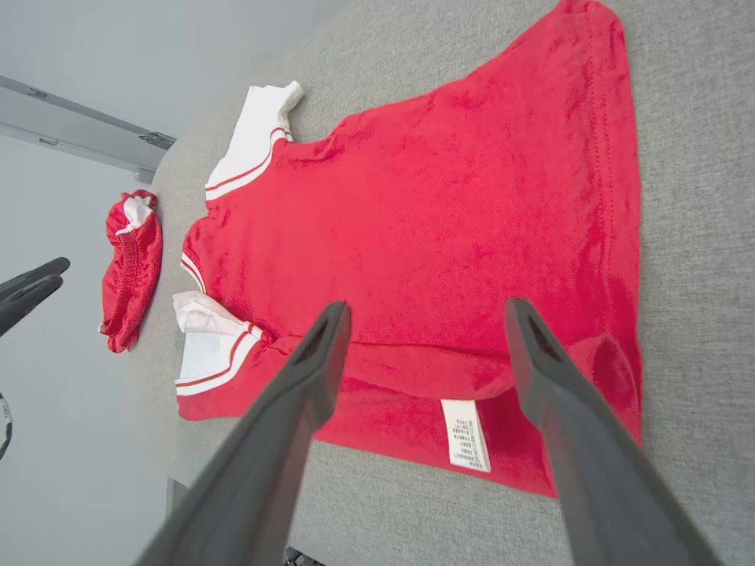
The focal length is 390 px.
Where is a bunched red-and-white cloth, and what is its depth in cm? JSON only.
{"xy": [132, 272], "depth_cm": 54.2}
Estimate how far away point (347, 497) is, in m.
0.277
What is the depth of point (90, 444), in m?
1.009
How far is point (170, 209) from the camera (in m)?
0.543
